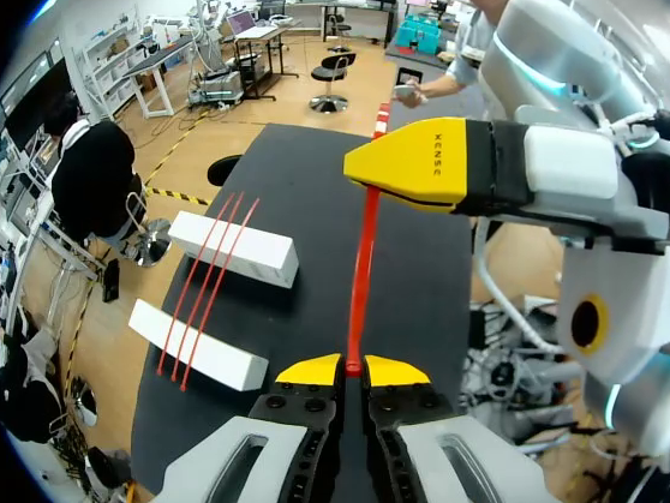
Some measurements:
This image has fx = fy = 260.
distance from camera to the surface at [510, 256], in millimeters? It's about 1438 millimeters away.
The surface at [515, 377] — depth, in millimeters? Maybe 856 millimeters.
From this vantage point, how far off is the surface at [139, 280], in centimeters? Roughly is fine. Around 134 centimeters.
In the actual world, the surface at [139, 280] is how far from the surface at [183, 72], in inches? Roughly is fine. Estimated: 146 inches.
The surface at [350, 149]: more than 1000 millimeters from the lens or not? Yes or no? No.
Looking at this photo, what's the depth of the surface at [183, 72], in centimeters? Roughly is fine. Somewhere near 287 centimeters.
